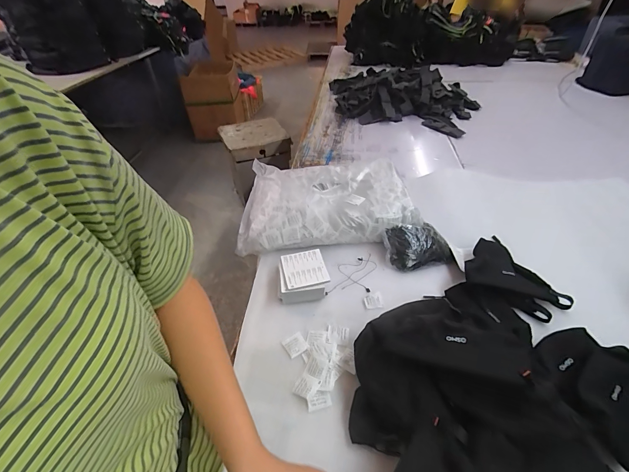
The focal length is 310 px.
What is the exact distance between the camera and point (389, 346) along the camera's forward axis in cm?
47.5

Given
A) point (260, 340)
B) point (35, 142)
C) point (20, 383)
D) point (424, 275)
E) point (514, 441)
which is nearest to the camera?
point (20, 383)

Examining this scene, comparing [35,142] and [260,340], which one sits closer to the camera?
[35,142]

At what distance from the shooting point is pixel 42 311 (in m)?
0.173

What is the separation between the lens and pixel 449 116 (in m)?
1.465

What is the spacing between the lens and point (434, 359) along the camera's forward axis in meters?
0.449

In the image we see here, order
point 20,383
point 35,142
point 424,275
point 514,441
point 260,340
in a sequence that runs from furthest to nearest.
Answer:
point 424,275 → point 260,340 → point 514,441 → point 35,142 → point 20,383

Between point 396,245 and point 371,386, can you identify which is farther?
point 396,245

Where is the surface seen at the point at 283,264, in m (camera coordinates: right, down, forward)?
(-0.069, 0.063, 0.699)

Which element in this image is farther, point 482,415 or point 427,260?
point 427,260

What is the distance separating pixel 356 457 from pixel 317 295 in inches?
11.88

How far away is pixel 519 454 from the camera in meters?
0.396

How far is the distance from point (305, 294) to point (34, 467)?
20.85 inches

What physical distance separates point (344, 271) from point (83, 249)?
589mm

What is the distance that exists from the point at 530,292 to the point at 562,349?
11.3 cm

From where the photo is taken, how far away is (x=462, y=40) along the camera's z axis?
7.403 feet

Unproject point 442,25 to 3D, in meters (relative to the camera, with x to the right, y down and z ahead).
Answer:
(0.933, -1.536, 2.293)

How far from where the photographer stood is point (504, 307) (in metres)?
0.621

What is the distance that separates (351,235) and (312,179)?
239mm

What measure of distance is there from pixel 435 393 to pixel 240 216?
79.50 inches

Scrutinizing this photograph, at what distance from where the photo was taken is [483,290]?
0.635 metres

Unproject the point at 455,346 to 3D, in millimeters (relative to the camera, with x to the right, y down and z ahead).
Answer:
(207, 162, 457)

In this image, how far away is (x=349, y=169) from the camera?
94.1 cm
